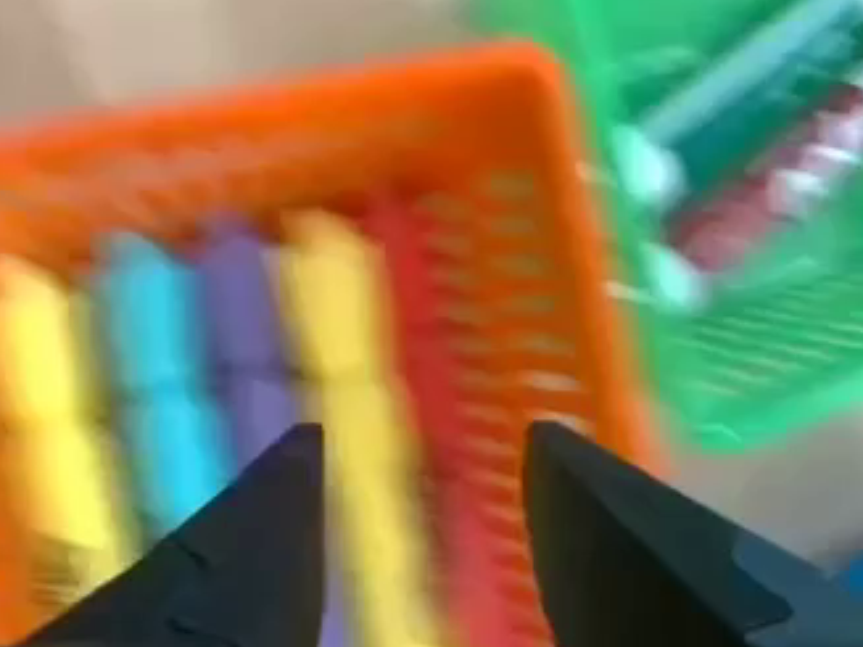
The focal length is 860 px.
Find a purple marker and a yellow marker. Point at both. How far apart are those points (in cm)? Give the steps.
Purple marker: pixel (244, 318), depth ≈ 15.4 cm
Yellow marker: pixel (56, 447), depth ≈ 15.0 cm
Offset in the image plane ≈ 3.9 cm
Depth offset = 15.4 - 15.0 = 0.4 cm
Straight-line distance = √(offset in the image plane² + depth offset²) = √(3.9² + 0.4²) = 3.9 cm
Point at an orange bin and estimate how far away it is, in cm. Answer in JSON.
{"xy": [449, 125], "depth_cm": 13.9}
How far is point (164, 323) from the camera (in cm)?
15.4
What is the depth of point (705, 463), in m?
0.20
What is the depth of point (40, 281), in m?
0.15
